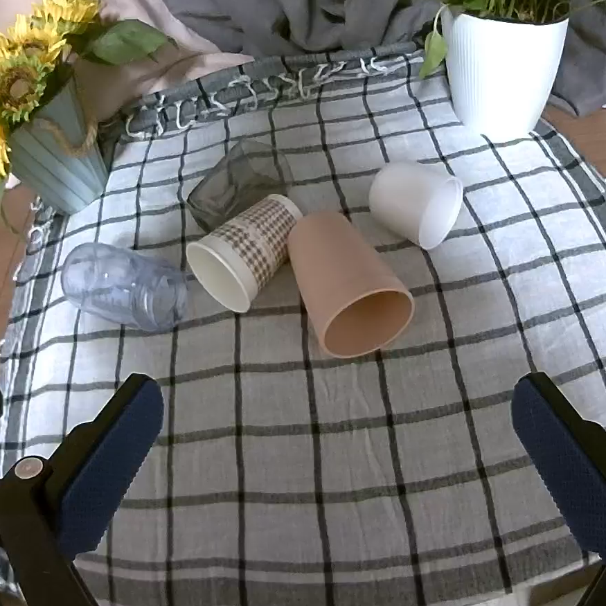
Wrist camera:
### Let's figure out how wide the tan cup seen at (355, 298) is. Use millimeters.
Something like 66 millimeters.

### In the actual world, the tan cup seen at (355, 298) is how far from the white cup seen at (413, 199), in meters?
Around 0.11 meters, point to point.

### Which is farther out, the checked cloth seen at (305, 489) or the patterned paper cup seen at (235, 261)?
The patterned paper cup sits farther back.

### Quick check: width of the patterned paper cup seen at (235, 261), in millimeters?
I'd estimate 60 millimeters.

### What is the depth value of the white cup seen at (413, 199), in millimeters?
About 349 millimeters from the camera.

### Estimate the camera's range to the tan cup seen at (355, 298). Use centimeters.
Depth: 28 centimeters.

